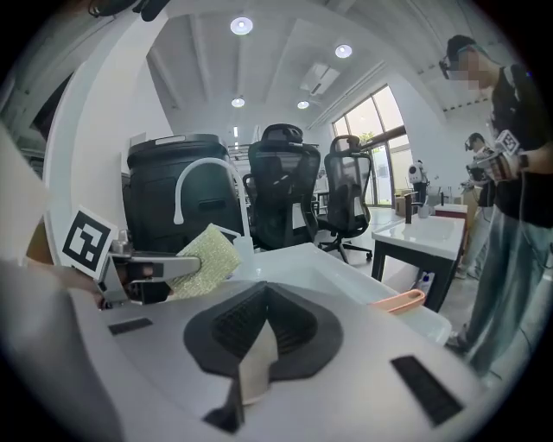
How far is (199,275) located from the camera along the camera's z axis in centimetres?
18.7

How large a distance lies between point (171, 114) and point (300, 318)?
6480 mm

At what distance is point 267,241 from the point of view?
779mm

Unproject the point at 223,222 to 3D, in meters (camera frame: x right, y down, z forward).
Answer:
(-0.222, 0.012, 0.583)

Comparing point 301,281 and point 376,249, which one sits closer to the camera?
point 301,281

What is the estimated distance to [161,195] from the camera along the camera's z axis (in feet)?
1.502

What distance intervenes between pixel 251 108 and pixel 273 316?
6.143 meters

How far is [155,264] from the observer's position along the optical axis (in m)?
0.129

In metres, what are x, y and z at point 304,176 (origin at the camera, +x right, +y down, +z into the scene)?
(0.213, -0.278, 0.800)

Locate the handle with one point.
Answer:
(399, 301)

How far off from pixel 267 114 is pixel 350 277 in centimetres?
610.0

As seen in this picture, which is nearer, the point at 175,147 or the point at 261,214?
the point at 175,147

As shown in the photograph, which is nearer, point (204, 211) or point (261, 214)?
point (204, 211)

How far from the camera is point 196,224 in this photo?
1.736ft

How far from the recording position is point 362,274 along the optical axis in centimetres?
25.8

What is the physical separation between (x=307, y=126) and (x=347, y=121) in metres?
1.760

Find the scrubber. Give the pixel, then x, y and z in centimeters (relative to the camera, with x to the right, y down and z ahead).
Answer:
[206,254], at (-10.9, 5.7, 20.0)

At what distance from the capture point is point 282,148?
674 millimetres

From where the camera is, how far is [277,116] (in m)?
4.585
